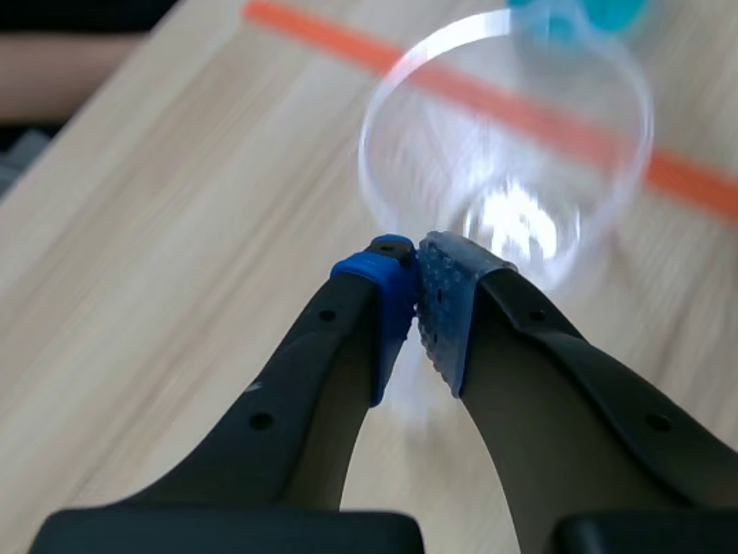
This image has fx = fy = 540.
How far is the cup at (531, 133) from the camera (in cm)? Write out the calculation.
Real span ≈ 14.4 cm
Opposite edges: (385, 78), (640, 174)
Span in pixels = √((640 − 385)² + (174 − 78)²) = 272 px
Distance = focal length × real span / span in pixels = 540 × 14.4 / 272 = 28.6 cm
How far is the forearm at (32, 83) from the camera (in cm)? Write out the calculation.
Real span ≈ 8.4 cm
Opposite edges: (31, 121), (35, 35)
Span in pixels = √((35 − 31)² + (121 − 35)²) = 86 px
Distance = focal length × real span / span in pixels = 540 × 8.4 / 86 = 52.7 cm
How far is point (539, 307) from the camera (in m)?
0.091
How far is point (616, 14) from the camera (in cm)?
26.3
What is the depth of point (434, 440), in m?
0.223
